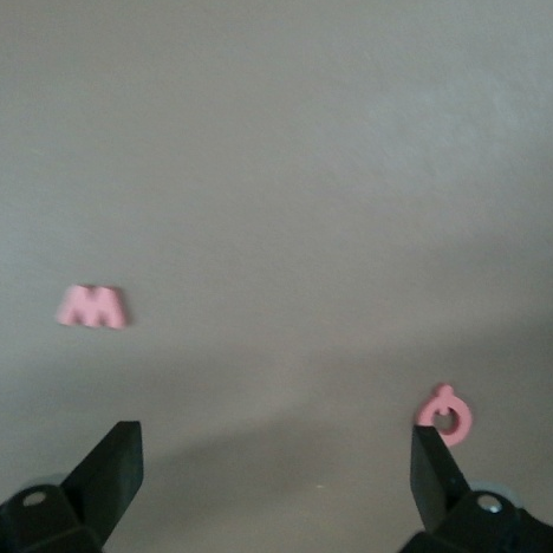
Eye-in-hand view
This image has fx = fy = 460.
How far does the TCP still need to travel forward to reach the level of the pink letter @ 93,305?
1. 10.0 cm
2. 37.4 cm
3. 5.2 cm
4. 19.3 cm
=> 1.
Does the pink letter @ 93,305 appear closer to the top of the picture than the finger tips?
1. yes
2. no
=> 1.
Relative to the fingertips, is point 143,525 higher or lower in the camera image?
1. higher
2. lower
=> 2.
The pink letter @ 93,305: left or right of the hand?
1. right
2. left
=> 2.
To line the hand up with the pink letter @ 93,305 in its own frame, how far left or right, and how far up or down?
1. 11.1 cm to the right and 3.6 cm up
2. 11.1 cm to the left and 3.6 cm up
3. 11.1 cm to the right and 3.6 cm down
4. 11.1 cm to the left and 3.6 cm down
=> 2.
